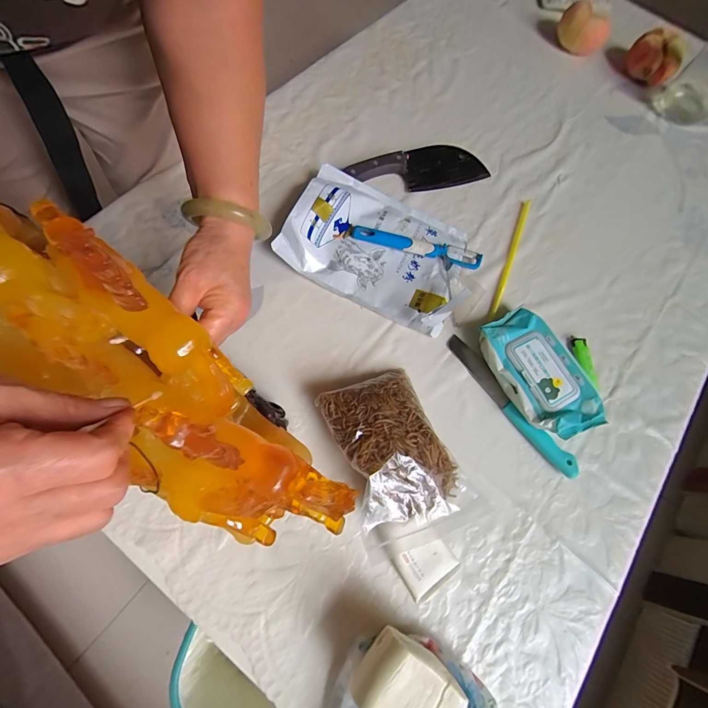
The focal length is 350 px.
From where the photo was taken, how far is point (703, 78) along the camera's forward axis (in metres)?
0.797

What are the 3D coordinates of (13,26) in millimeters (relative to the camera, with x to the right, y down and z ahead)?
(-191, -184, 198)

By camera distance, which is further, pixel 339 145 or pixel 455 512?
pixel 339 145

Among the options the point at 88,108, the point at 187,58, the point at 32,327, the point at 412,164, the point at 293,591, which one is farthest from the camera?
the point at 412,164

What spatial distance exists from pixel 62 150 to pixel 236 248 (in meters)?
0.265

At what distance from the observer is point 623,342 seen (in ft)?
1.606

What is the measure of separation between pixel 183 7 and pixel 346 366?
13.54 inches

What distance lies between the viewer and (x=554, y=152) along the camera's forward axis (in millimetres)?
609

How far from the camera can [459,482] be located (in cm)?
38.0

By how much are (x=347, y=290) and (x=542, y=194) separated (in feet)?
1.290

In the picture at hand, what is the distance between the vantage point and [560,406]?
42.4 cm

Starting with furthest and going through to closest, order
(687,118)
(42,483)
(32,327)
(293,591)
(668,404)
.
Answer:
(687,118) → (668,404) → (293,591) → (32,327) → (42,483)

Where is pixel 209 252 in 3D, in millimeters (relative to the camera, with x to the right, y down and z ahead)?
(-112, -79, 274)

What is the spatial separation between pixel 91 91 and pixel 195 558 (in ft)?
1.727

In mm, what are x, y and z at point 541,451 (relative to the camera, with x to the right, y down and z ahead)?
(227, 119, 428)

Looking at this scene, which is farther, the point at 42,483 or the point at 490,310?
the point at 490,310

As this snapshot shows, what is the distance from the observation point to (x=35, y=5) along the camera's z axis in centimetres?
19.0

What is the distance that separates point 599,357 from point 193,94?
534 mm

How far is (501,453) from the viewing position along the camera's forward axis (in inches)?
16.58

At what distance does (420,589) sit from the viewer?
1.191ft

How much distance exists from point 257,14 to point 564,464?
1.731 feet

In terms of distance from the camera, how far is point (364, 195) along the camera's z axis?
0.524m

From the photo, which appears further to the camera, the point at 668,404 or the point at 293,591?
the point at 668,404
